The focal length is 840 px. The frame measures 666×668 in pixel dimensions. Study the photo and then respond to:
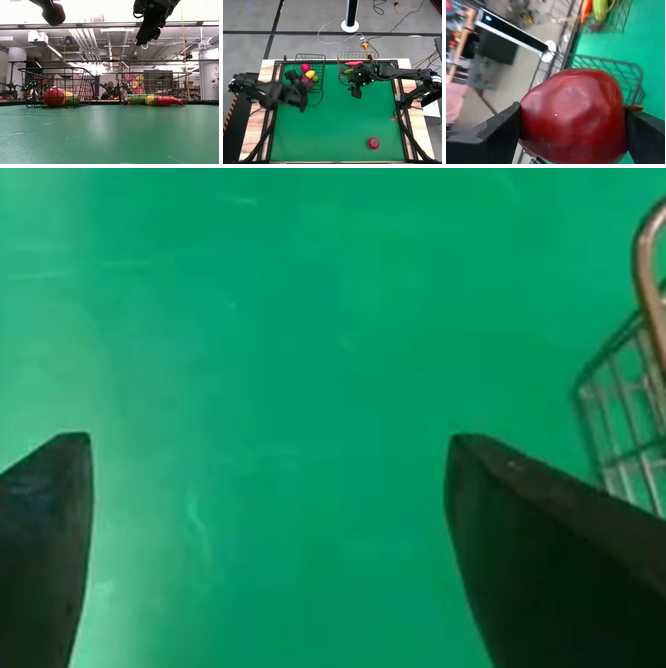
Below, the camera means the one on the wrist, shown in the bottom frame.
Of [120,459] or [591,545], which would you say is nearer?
[591,545]

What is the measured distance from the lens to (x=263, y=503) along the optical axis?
1.007 ft

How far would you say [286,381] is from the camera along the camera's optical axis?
0.32m

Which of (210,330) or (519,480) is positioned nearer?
(519,480)

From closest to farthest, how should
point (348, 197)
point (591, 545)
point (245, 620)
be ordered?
point (591, 545)
point (245, 620)
point (348, 197)

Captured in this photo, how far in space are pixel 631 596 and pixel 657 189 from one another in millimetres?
309

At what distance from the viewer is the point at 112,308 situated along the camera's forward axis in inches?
12.41

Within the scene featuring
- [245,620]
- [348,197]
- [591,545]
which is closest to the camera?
[591,545]

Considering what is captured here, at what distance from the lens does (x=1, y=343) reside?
1.008 feet

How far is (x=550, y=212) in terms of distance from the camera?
343 mm

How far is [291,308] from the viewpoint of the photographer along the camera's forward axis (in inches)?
12.73

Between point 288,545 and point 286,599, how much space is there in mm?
19

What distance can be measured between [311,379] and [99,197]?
11.2 cm

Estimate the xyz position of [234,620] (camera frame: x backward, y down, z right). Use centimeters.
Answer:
(-29.7, 6.9, -3.5)

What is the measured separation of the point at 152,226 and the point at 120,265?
0.02 metres

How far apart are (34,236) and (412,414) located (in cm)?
16.2

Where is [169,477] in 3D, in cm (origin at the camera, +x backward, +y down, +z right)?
(-30.5, 2.1, -6.0)

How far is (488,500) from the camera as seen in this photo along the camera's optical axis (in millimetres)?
104

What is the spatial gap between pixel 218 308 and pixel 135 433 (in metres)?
0.06

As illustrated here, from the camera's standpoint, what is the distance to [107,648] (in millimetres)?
290

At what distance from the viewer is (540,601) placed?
0.309 feet

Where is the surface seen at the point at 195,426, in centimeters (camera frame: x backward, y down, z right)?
(-31.0, 0.3, -5.1)
